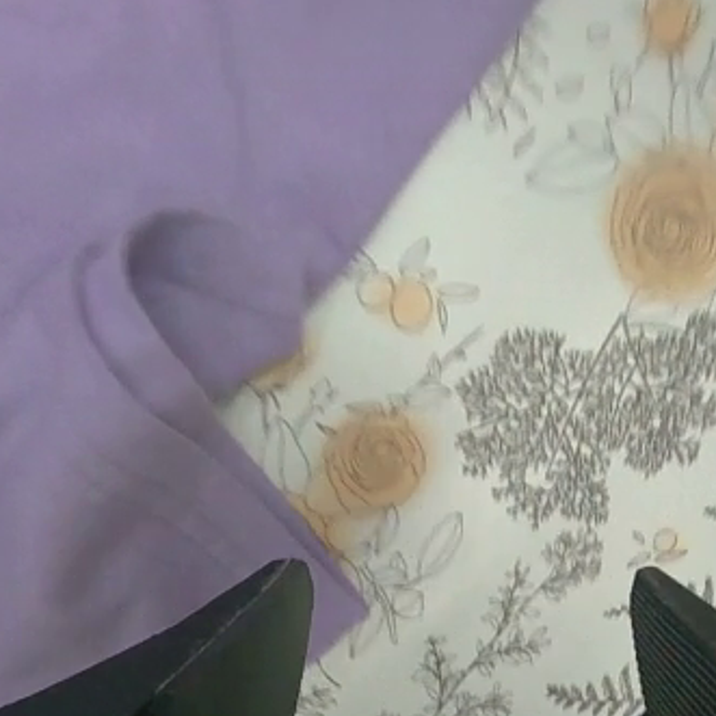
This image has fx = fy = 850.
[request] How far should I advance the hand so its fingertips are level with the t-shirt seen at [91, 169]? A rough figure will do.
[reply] 10 cm or so.
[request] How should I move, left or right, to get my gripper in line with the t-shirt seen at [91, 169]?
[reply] Left, I think.
